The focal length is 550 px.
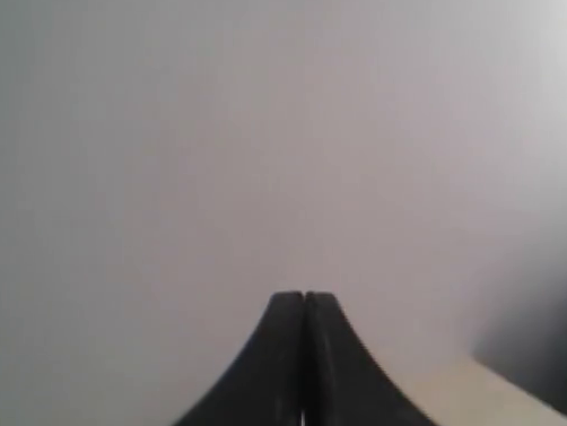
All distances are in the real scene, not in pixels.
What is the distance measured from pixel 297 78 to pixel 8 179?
0.227 metres

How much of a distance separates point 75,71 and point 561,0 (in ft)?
1.823

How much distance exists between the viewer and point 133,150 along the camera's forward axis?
1.305ft

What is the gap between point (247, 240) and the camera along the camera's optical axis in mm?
490

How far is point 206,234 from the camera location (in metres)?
0.462

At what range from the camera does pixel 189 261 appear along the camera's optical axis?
462 mm

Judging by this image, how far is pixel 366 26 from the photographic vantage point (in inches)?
18.85

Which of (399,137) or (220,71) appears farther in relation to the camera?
(399,137)

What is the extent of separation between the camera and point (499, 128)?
2.141ft

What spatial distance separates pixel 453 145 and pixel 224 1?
1.077 feet

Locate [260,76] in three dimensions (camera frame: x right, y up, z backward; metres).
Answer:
(-0.018, 0.108, -0.434)

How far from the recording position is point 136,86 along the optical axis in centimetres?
38.1

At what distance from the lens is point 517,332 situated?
35.58 inches

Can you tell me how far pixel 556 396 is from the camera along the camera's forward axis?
113.6 centimetres

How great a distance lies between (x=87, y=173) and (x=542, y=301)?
0.789 m

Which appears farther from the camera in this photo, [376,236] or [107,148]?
[376,236]

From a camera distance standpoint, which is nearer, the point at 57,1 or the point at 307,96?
the point at 57,1

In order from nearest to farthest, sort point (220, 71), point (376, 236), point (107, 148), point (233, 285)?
point (107, 148) → point (220, 71) → point (233, 285) → point (376, 236)

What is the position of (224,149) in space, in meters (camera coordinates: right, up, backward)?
(-0.047, 0.050, -0.440)

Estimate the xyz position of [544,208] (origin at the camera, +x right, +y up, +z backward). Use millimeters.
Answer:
(378, 7, -796)

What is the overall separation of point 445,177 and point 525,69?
6.41 inches

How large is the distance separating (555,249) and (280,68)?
2.062 ft

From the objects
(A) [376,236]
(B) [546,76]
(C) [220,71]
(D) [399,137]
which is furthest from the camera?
(B) [546,76]
